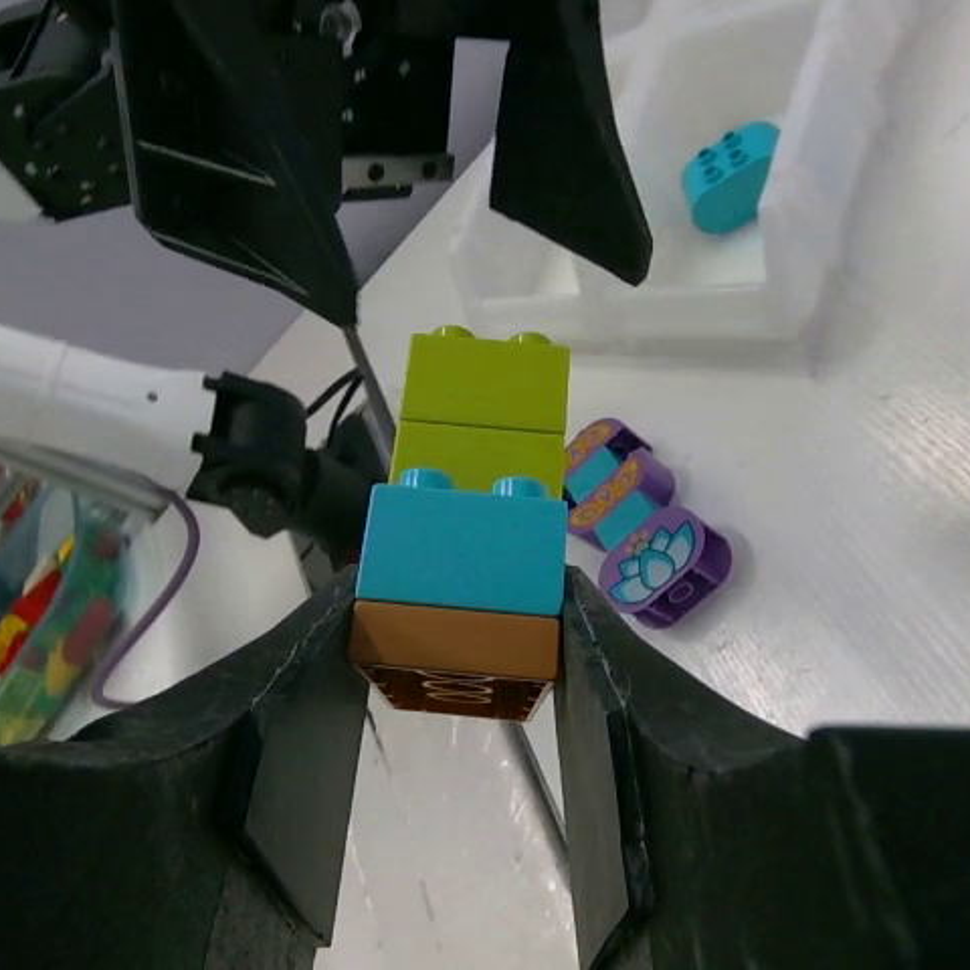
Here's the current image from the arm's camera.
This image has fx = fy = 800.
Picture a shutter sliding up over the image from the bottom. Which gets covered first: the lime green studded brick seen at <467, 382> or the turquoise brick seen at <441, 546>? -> the turquoise brick
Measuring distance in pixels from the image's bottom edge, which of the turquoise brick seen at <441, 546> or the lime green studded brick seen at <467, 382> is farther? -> the lime green studded brick
